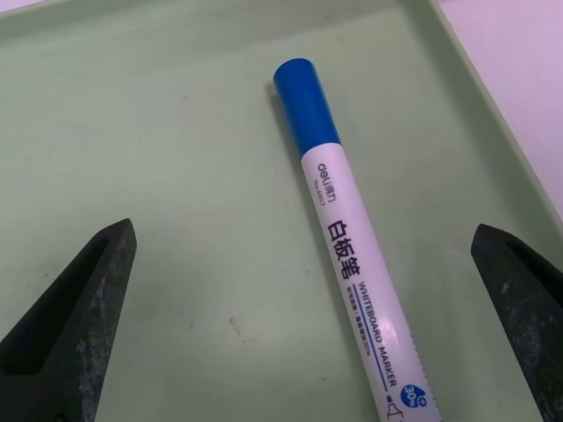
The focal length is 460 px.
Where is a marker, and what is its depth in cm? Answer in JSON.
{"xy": [401, 393], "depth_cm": 12.4}
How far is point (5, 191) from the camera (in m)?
0.17
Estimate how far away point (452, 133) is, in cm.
17.1
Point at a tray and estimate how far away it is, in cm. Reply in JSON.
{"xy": [76, 113], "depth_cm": 18.6}
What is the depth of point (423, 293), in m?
0.15
